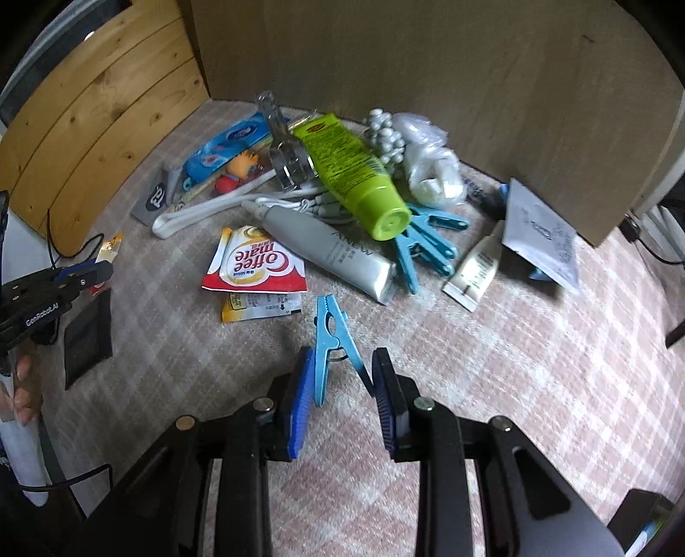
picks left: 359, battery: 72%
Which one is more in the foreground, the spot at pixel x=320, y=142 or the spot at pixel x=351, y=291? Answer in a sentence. Between the spot at pixel x=320, y=142 and the spot at pixel x=351, y=291, the one that comes first in depth is the spot at pixel x=351, y=291.
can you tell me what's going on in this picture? a black gripper is reaching over a cloth-covered surface towards a clothes peg, with a pile of tubes, sachets and other small items behind it and another gripper off to the left.
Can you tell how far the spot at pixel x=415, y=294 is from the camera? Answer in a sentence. The range from the camera to the spot at pixel x=415, y=294 is 15.3 cm.
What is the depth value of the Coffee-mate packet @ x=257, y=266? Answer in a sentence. The distance from the camera to the Coffee-mate packet @ x=257, y=266 comes out to 15.5 cm.
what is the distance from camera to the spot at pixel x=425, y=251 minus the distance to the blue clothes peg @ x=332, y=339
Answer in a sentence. The additional distance from the camera to the spot at pixel x=425, y=251, beyond the blue clothes peg @ x=332, y=339, is 4.2 cm.
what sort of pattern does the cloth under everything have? a checked, plaid-like pattern
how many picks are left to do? there are 359 picks left.
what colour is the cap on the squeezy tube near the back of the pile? the cap is bright lime green.
